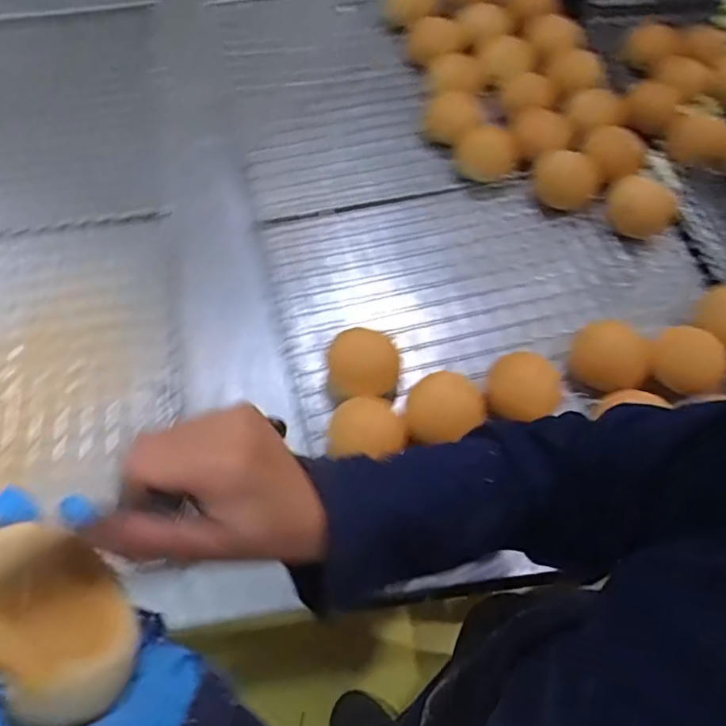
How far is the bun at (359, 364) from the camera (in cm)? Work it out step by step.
Edge pixels: (327, 363), (400, 363)
Real size ≈ 7.7 cm
Size in the image = 400 - 327 = 73 px
Focal length ≈ 610 px
Distance from the camera = focal length * real size / size in the image = 610 * 7.7 / 73 = 64.3 cm
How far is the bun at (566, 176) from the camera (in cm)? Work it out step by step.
Edge pixels: (532, 180), (601, 180)
Real size ≈ 8.8 cm
Size in the image = 601 - 532 = 69 px
Distance from the camera = focal length * real size / size in the image = 610 * 8.8 / 69 = 77.8 cm
